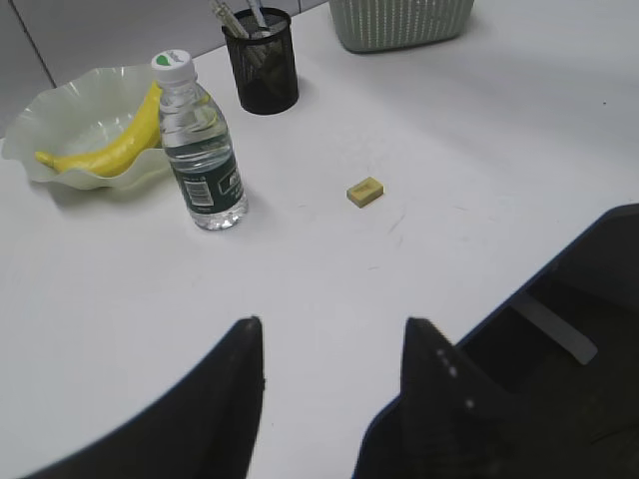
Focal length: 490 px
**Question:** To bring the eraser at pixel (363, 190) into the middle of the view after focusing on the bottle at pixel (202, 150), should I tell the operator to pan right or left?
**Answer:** Right.

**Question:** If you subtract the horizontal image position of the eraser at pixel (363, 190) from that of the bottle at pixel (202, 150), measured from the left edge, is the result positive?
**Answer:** No.

